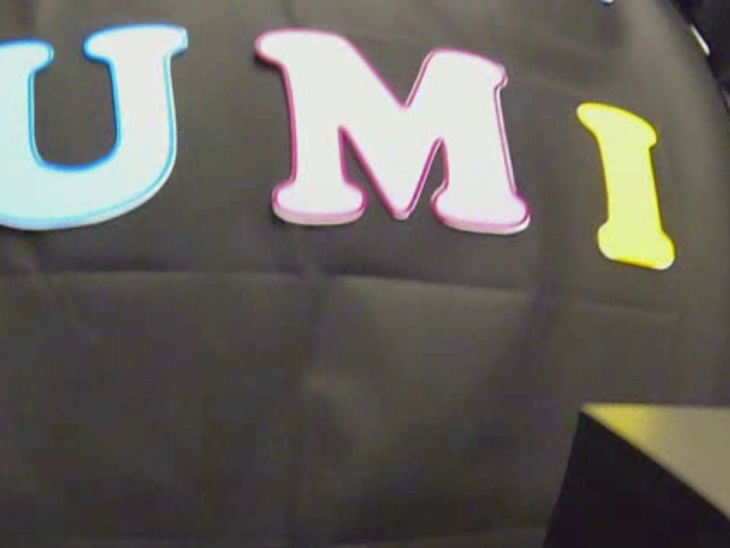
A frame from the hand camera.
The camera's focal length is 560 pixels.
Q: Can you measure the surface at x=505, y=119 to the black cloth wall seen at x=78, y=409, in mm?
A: The distance is about 729 mm.
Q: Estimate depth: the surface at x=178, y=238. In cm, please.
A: Approximately 63.5 cm.
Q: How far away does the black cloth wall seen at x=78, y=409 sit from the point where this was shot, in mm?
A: Approximately 587 mm.
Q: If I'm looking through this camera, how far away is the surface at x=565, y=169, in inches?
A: The depth is 31.3 in.
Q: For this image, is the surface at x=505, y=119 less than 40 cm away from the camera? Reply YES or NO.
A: NO
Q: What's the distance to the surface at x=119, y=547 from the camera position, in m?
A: Roughly 0.589 m from the viewpoint.
